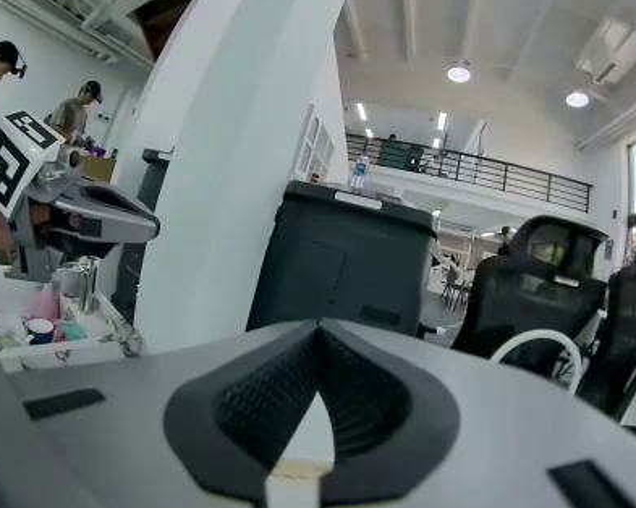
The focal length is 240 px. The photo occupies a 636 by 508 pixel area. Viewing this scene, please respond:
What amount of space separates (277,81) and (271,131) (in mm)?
128

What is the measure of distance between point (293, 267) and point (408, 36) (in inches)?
244.52

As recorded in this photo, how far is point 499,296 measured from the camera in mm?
659

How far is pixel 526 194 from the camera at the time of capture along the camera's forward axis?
4.676 m

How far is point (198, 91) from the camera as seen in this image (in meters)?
0.495

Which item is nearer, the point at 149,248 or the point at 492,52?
the point at 149,248

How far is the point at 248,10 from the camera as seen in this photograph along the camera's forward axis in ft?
1.468

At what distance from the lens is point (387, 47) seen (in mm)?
4635

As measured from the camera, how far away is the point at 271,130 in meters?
0.546

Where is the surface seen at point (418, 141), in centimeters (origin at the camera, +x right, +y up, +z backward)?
(267.0, 285.9, -565.6)

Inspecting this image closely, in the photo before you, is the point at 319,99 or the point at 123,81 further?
the point at 123,81

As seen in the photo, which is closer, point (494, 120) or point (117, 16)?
point (117, 16)

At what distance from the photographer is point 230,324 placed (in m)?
0.680

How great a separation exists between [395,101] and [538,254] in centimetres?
611.3

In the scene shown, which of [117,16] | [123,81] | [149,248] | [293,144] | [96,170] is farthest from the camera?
[123,81]

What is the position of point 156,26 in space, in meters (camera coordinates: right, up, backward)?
(-1.768, 2.309, -1.587)

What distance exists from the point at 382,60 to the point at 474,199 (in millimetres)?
4323

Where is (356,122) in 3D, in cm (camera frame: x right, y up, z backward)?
(111.0, 363.7, -608.5)

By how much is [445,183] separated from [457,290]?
251.3 centimetres

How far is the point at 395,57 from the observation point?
4923mm

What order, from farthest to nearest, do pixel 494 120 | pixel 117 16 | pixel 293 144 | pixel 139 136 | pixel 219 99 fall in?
pixel 494 120 > pixel 117 16 > pixel 139 136 > pixel 293 144 > pixel 219 99

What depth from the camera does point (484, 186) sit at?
16.503 ft

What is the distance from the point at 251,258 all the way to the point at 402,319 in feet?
1.531
